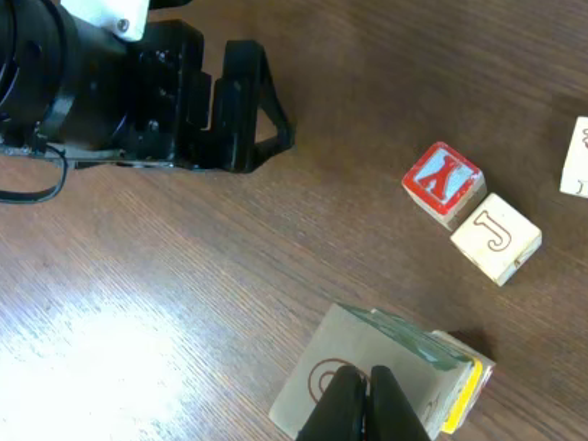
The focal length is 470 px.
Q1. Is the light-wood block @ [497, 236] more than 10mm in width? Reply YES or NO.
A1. YES

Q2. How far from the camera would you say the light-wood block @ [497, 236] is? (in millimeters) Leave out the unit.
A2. 218

